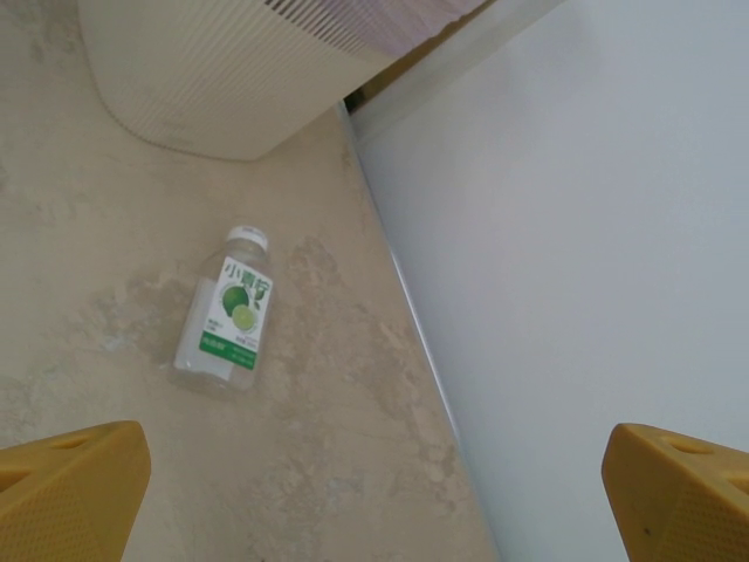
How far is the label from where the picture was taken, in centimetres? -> 40 centimetres
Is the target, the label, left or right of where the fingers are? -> Left
